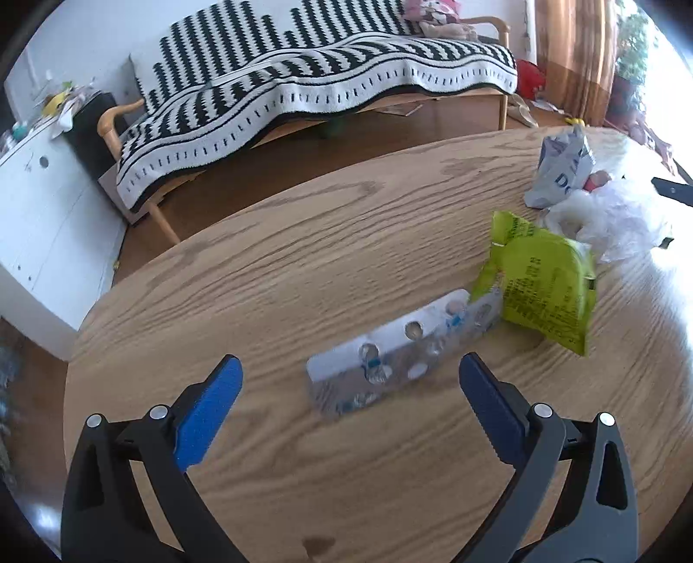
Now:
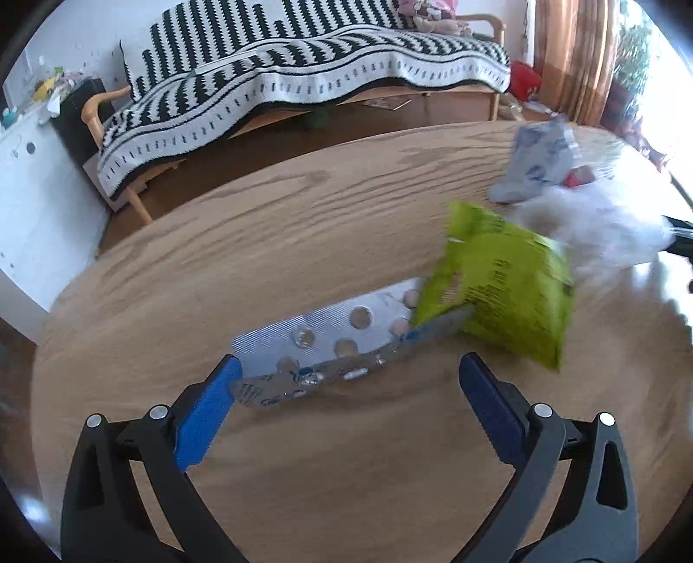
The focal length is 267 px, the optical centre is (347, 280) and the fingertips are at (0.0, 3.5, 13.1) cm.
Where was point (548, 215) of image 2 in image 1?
[572, 217]
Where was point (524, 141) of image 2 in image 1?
[549, 151]
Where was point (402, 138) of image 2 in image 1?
[437, 150]
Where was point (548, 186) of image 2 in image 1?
[571, 191]
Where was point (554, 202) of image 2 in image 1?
[577, 204]
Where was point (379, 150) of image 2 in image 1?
[419, 161]
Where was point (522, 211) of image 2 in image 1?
[551, 214]
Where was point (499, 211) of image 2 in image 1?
[531, 215]
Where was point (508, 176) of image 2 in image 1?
[537, 183]
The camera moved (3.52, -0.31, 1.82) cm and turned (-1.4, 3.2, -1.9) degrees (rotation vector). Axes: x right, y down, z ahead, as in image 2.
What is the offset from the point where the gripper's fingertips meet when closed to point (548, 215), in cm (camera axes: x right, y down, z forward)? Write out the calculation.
Match in image 1: (572, 217)
Lens distortion: too large to triangulate
Depth ≈ 14.2 cm
Right of the camera ≈ 13.8 cm
Down from the camera ≈ -4.5 cm
From the fingertips = (right, down, depth) - fingertips = (13.8, -4.5, 14.2) - (0.0, 3.5, 13.1) = (13.8, -8.0, 1.1) cm
Would closing now pinch that exact spot? no
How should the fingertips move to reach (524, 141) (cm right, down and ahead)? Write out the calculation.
Match in image 1: (549, 151)
Lens distortion: too large to triangulate
Depth ≈ 15.5 cm
Right of the camera ≈ 14.0 cm
Down from the camera ≈ -11.0 cm
From the fingertips = (right, down, depth) - fingertips = (14.0, -11.0, 15.5) - (0.0, 3.5, 13.1) = (14.0, -14.5, 2.4) cm
Would closing now pinch that exact spot? no
